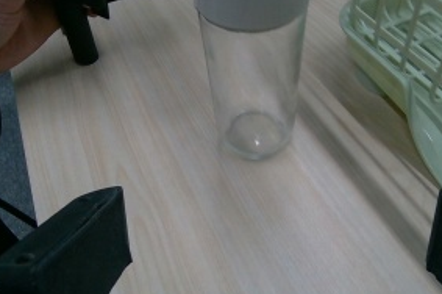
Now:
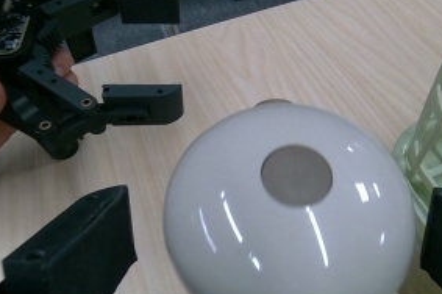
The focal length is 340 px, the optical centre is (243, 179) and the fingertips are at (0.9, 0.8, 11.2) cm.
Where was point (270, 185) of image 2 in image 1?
out of view
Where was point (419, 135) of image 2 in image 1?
[357, 1]
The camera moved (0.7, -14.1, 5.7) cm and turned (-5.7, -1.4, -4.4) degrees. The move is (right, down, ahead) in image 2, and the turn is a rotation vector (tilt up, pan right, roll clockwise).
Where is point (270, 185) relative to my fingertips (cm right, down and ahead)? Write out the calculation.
Match in image 1: out of view, so can't triangulate
Depth by eye: about 9.1 cm
Right of the camera = (x - centre x) * depth / focal length = (270 - 243) * 9.1 / 340 = 0.7 cm
Down from the camera = (y - centre y) * depth / focal length = (185 - 179) * 9.1 / 340 = 0.2 cm
Offset = (right, down, depth) - fingertips = (0.7, 0.2, 9.1) - (0.9, 0.8, 11.2) = (-0.2, -0.6, -2.1) cm
If I closed now, would that point be between the fingertips? maybe
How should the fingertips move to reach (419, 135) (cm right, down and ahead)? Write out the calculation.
Match in image 1: (357, 1)
Lens distortion: small
With the camera's turn undone = (357, 1) rotated by (5.7, 1.4, 4.4) degrees = (389, -36)
Parallax in y = -36 - 135 = -171 px
Pixels from centre = -36 - 179 = -215 px
Depth = (focal length * move down - pixels from centre * move ahead) / parallax = (340 * (-14.1) - (-215) * 5.7) / (-171) = (-4794 - (-1225.5)) / (-171) = -3568.5 / (-171) = 20.9 cm
Right of the camera = (x - centre x) * depth / focal length = (419 - 243) * 20.9 / 340 = 10.8 cm
Down from the camera = (y - centre y) * depth / focal length = (135 - 179) * 20.9 / 340 = -2.7 cm
Offset = (right, down, depth) - fingertips = (10.8, -2.7, 20.9) - (0.9, 0.8, 11.2) = (9.9, -3.5, 9.7) cm
If I closed now, would that point be between the fingertips? no
